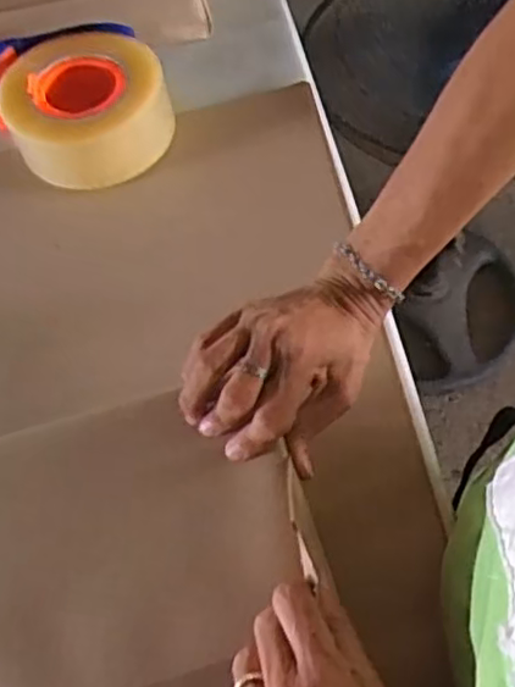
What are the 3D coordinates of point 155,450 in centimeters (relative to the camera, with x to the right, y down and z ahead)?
(-5.7, 6.2, 43.8)

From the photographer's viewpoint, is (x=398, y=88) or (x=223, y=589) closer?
(x=223, y=589)

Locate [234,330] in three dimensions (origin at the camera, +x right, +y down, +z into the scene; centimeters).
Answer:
(-1.2, -0.7, 42.5)

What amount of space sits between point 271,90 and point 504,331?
3.197 feet

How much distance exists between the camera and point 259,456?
1.386 ft

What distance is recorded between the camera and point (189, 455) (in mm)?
433

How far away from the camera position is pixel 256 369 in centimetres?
40.4

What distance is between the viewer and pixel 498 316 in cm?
149.9

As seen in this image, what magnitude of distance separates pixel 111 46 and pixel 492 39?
38.5cm

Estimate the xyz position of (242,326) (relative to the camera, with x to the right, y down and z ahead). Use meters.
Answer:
(-0.008, -0.009, 0.427)

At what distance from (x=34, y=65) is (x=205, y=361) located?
15.10 inches

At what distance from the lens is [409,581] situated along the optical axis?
16.78 inches

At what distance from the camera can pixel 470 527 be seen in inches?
15.36

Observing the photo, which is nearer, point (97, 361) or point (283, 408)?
point (283, 408)

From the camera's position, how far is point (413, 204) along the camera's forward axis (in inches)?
16.74

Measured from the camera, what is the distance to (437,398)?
1483mm

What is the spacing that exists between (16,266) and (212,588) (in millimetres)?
325

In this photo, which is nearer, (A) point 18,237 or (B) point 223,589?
(B) point 223,589

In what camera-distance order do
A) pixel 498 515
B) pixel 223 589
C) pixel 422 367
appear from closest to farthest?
pixel 498 515, pixel 223 589, pixel 422 367

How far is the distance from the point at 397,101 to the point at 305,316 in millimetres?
611

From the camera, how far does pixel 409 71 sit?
89.6cm

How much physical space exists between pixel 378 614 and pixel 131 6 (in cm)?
56.3

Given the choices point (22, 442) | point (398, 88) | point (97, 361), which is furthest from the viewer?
point (398, 88)
